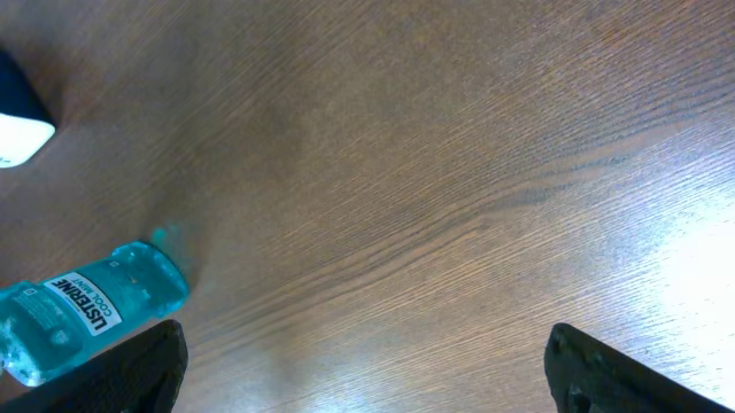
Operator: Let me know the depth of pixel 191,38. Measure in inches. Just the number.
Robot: 12.2
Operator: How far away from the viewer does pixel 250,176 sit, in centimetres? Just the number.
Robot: 31.9
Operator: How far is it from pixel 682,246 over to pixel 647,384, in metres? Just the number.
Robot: 0.232
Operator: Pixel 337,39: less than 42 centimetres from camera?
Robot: Yes
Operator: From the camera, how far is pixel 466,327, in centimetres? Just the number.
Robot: 28.9
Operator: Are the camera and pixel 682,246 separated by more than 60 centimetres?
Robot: No
